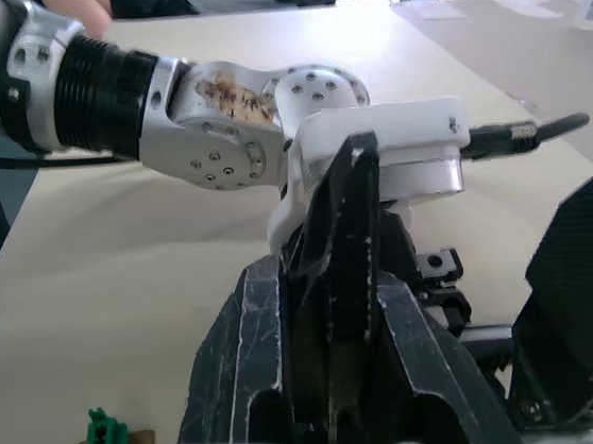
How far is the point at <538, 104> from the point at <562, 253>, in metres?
I get 0.338 m.
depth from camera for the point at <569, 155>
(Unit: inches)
It's about 12.0 in away.
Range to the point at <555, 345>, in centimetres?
About 9.9 cm from the camera.
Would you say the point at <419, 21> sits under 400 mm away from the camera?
No
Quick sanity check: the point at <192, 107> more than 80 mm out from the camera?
Yes
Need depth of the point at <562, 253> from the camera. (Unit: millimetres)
Close to 90 mm.
